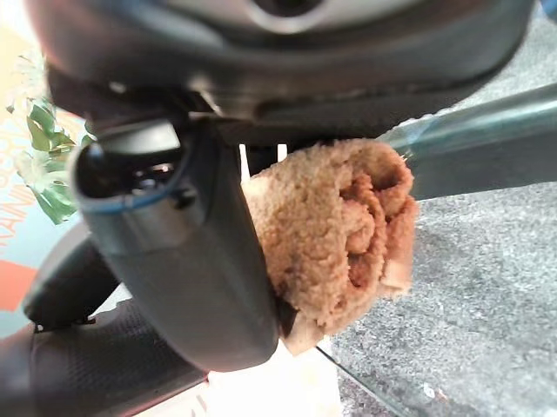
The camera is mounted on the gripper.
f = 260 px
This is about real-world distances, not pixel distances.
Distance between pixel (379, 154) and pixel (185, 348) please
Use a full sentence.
Going straight from pixel (379, 154) to pixel (185, 348) covers 7.4 cm.

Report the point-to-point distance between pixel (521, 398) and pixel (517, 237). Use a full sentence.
As the crow flies, pixel (521, 398) to pixel (517, 237) is 23.8 cm.

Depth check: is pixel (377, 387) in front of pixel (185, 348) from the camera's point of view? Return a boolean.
false

